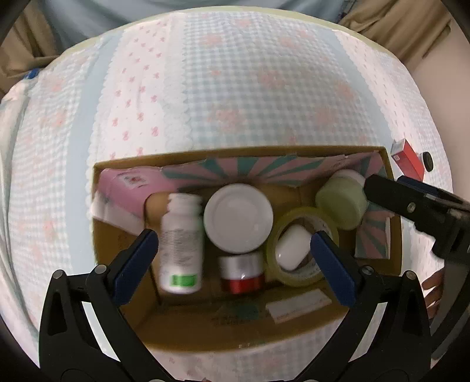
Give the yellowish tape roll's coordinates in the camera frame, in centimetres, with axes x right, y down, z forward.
(8.7, 11.2, 18.4)
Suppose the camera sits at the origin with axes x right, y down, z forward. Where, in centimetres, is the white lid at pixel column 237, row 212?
(0.2, 3.0, 17.3)
